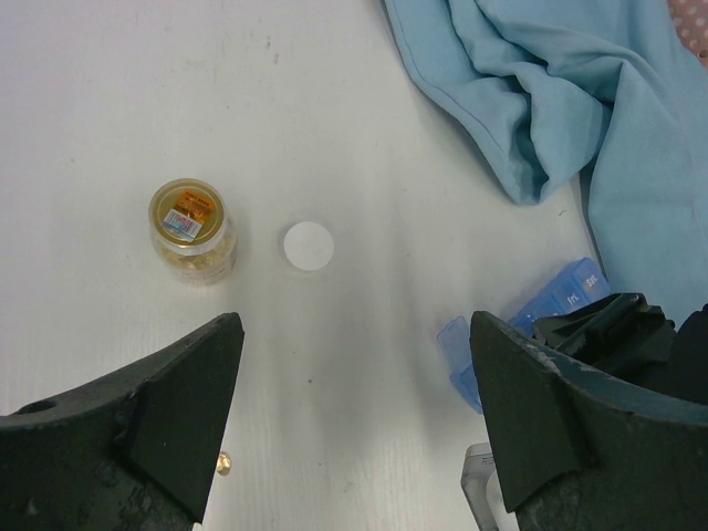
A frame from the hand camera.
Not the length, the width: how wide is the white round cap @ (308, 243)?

3.8 centimetres.

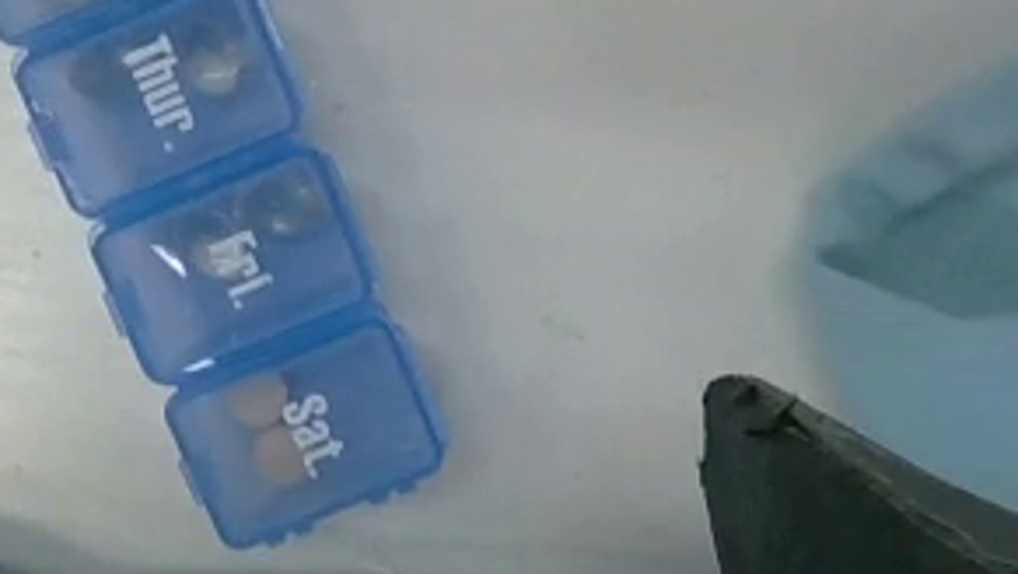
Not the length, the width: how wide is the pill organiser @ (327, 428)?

2.5 centimetres.

